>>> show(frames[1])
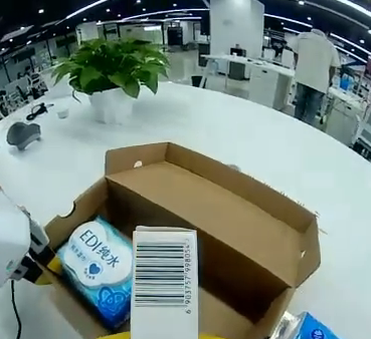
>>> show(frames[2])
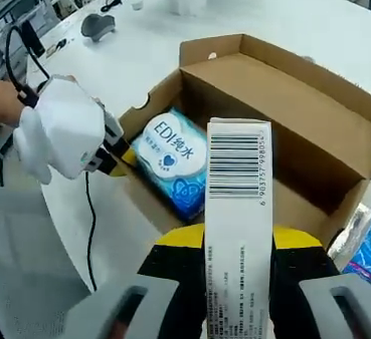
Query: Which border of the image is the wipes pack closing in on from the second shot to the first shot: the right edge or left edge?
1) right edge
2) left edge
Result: 2
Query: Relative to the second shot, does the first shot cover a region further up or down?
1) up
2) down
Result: 1
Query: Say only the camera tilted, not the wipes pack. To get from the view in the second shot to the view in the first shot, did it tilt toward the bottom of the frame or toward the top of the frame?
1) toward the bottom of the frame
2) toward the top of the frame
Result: 2
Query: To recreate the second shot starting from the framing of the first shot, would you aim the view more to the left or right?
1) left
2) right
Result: 1
